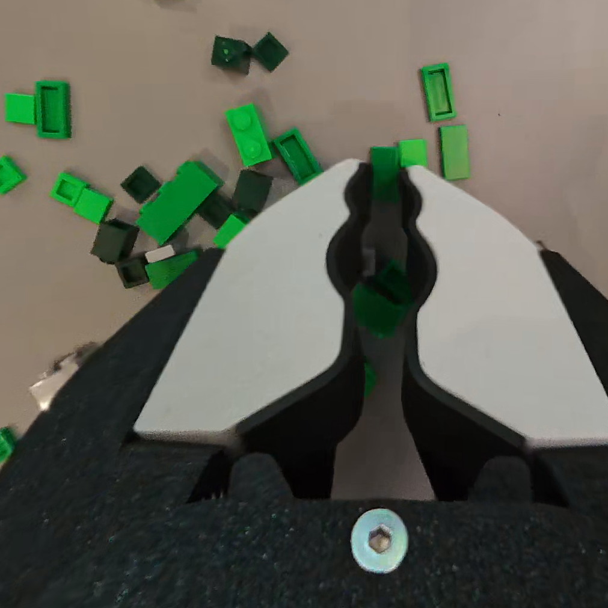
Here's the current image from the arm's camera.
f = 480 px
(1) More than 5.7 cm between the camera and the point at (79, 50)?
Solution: yep
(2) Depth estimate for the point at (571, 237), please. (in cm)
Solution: 13.8
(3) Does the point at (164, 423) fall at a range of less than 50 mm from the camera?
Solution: nope
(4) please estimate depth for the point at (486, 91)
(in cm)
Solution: 12.7
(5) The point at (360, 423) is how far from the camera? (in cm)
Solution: 16.7
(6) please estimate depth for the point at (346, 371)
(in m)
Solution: 0.075
